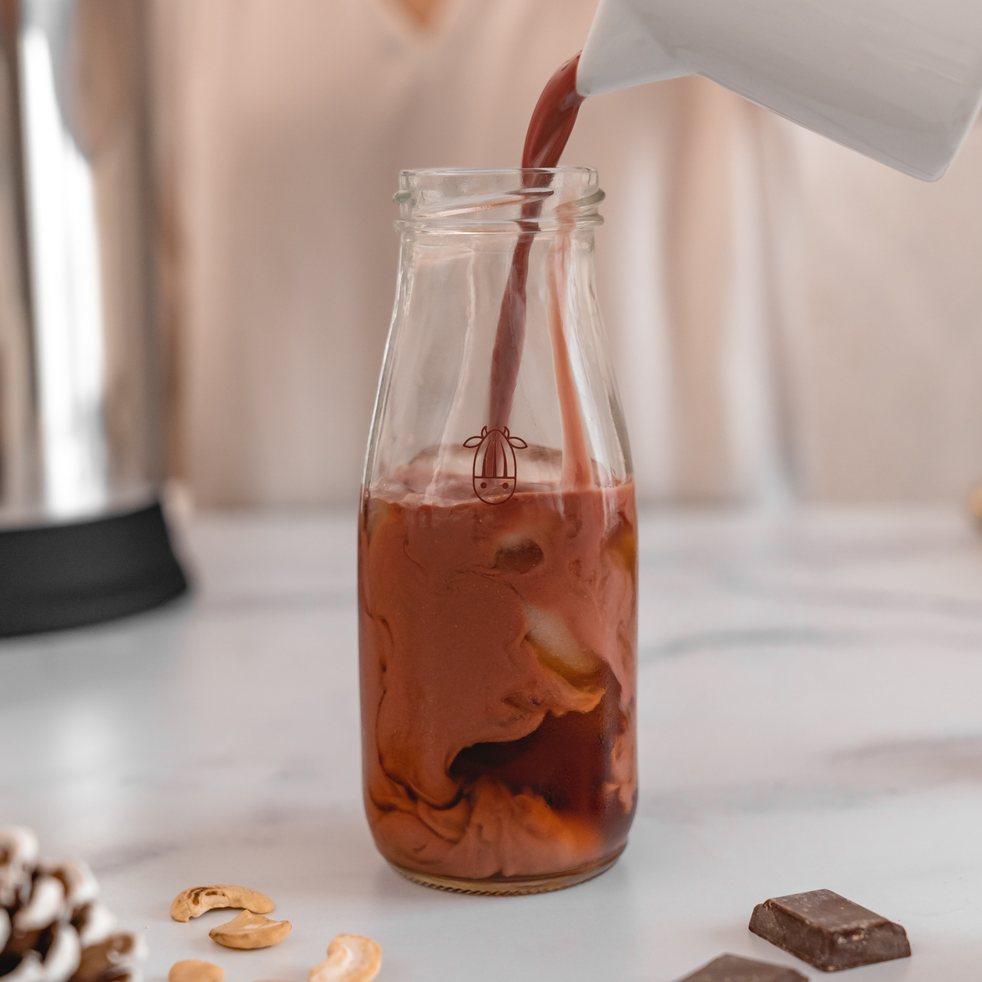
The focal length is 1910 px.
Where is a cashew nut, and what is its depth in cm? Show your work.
Position in the image: (218, 900)
Edge pixels: (171, 905), (269, 899)
Span in the image = √((269 − 171)² + (905 − 899)²) = 98 px
Actual span ≈ 2.2 cm
Distance = focal length × actual span ÷ span in the image = 1910 × 2.2 ÷ 98 = 42.9 cm
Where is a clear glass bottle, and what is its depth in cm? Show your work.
Position in the image: (496, 546)
Edge pixels: (496, 173), (501, 890)
Span in the image = √((501 − 496)² + (890 − 173)²) = 717 px
Actual span ≈ 16.4 cm
Distance = focal length × actual span ÷ span in the image = 1910 × 16.4 ÷ 717 = 43.7 cm
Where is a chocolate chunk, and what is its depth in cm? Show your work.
Position in the image: (829, 931)
Edge pixels: (754, 915), (909, 947)
Span in the image = √((909 − 754)² + (947 − 915)²) = 158 px
Actual span ≈ 3.3 cm
Distance = focal length × actual span ÷ span in the image = 1910 × 3.3 ÷ 158 = 39.9 cm
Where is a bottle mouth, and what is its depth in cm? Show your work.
Position in the image: (499, 198)
Edge pixels: (395, 200), (603, 197)
Span in the image = √((603 − 395)² + (200 − 197)²) = 208 px
Actual span ≈ 4.7 cm
Distance = focal length × actual span ÷ span in the image = 1910 × 4.7 ÷ 208 = 43.2 cm
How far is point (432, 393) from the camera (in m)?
0.44
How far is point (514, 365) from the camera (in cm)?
43.6
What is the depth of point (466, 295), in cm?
44.2
